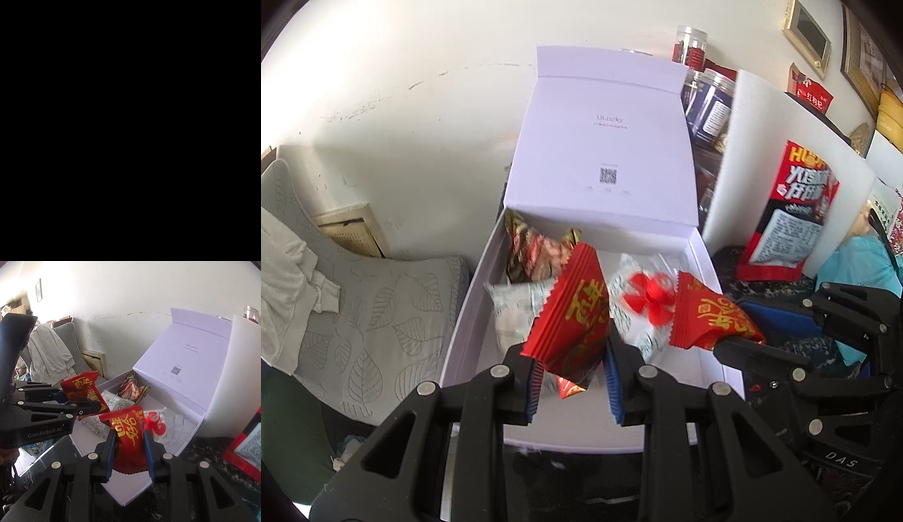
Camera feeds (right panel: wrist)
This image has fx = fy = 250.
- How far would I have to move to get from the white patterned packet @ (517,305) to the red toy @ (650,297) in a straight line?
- 4.2 in
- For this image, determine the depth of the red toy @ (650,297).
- 7.8 in
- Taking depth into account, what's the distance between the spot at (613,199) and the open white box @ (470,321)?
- 7.5 in
